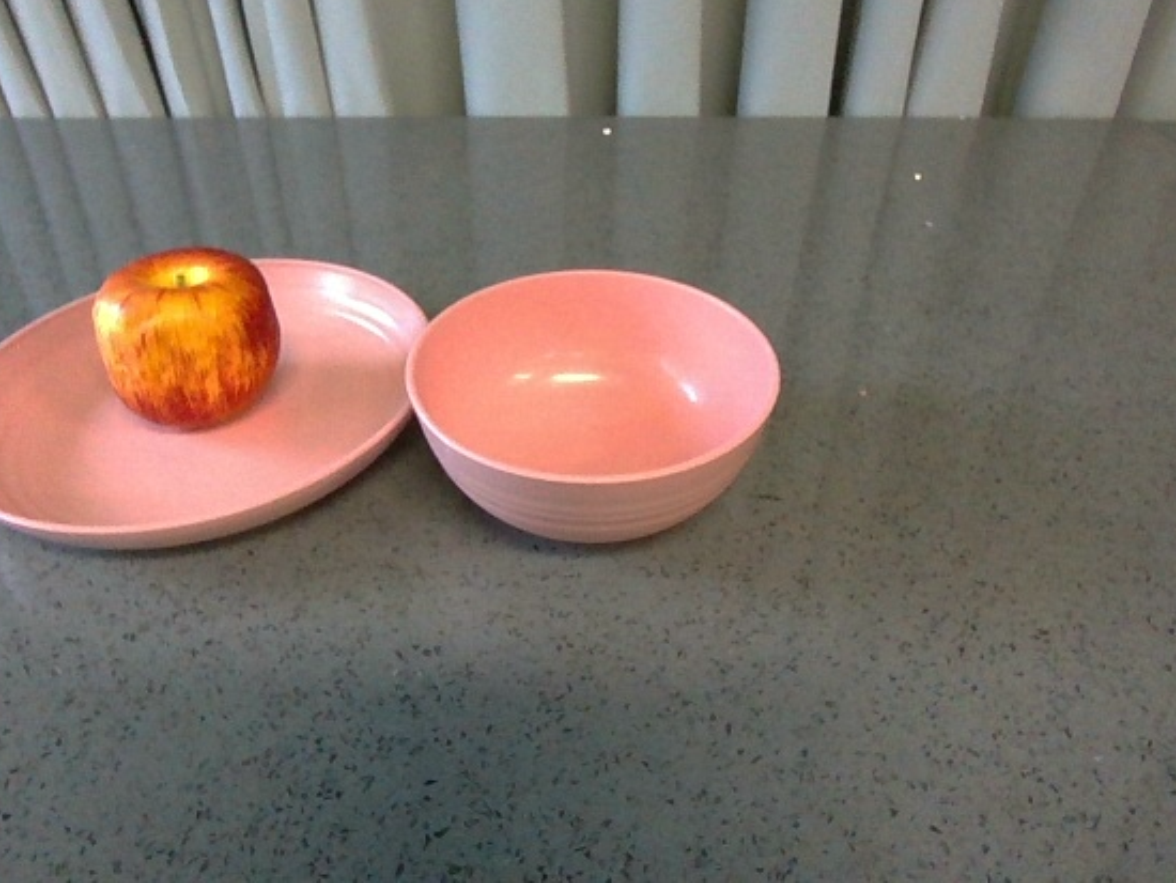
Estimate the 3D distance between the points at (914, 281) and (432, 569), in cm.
33.2
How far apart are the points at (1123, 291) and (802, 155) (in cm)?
28.1
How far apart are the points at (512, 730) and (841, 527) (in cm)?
14.7
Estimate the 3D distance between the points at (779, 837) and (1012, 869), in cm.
5.9
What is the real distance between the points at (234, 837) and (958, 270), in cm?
44.9
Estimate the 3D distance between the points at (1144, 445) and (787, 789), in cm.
23.8
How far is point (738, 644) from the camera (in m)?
0.269
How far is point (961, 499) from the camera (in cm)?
32.4
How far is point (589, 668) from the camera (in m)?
0.262
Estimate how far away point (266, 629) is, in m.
0.275
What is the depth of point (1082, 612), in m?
0.280
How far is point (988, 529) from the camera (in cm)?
31.1
